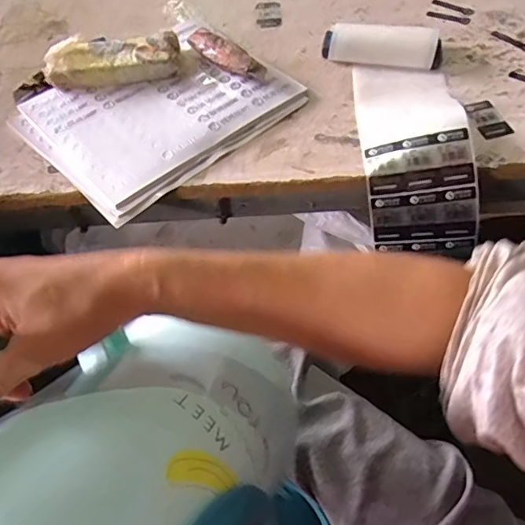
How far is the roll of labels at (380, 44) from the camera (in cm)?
59.4
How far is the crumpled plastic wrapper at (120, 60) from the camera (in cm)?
58.4
